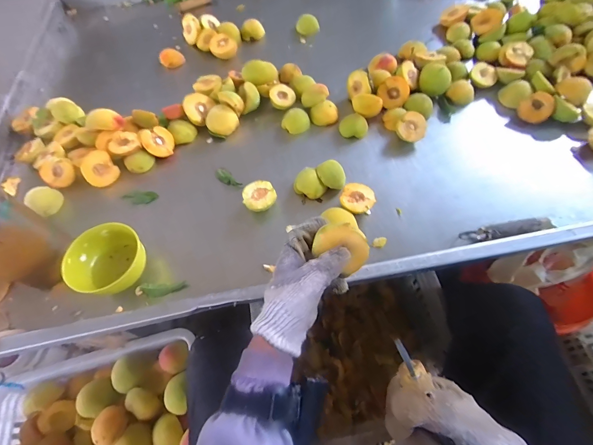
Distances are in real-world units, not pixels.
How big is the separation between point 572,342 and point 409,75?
28.22 inches

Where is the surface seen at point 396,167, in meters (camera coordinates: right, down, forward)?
(0.192, -0.106, 0.584)

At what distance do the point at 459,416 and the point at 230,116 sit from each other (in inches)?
23.94

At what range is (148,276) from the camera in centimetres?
53.8

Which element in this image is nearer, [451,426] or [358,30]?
[451,426]

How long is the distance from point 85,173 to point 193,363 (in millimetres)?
409

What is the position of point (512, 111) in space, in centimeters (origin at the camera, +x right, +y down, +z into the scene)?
(44.0, -22.6, 62.4)

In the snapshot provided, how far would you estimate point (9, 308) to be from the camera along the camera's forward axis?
0.484 meters

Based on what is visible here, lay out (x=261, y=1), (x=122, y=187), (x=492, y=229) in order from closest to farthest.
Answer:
(x=492, y=229) < (x=122, y=187) < (x=261, y=1)

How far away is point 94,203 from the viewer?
1.931 feet

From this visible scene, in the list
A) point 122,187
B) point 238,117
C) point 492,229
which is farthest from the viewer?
point 238,117

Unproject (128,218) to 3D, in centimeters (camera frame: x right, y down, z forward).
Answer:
(-31.1, -0.9, 56.8)

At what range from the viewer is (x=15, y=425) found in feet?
1.769

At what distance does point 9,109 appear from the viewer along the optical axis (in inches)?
26.69

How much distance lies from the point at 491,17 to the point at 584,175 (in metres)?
0.483

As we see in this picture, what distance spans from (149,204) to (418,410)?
0.537m

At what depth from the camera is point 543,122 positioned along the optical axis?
2.031 ft

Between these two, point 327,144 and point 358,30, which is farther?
point 358,30

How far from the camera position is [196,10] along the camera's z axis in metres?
0.916

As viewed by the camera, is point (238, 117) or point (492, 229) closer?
point (492, 229)

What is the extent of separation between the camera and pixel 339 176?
0.545 metres

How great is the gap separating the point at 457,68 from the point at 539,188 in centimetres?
30.6

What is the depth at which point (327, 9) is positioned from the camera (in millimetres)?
1084
